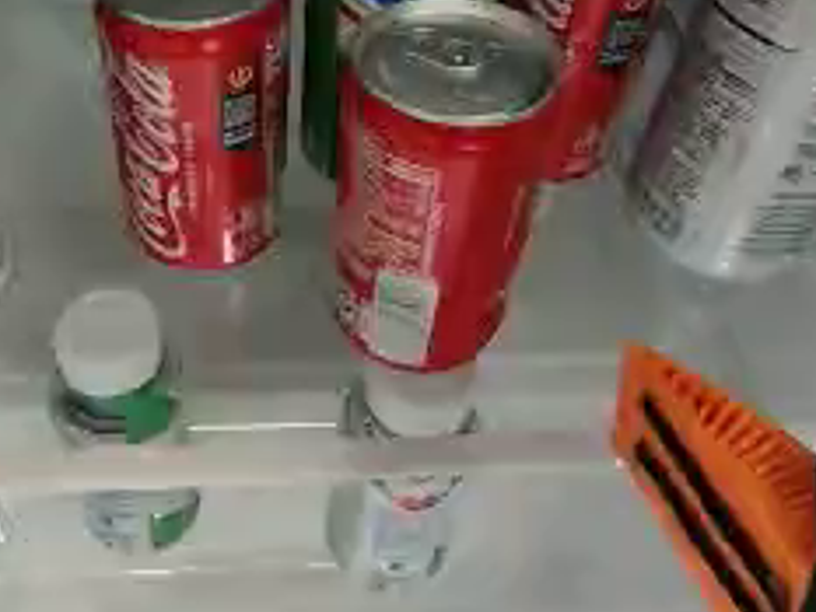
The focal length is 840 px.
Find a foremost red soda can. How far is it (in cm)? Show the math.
Pixel: (436, 197)
Edge pixels: (336, 180), (539, 190)
Apparent size = √((539 − 336)² + (190 − 180)²) = 203 px
Physical size ≈ 5.3 cm
Distance = focal length × physical size ÷ apparent size = 840 × 5.3 ÷ 203 = 21.9 cm
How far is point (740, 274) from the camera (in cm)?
28.5
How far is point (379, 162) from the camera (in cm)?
21.2
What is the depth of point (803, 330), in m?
0.294
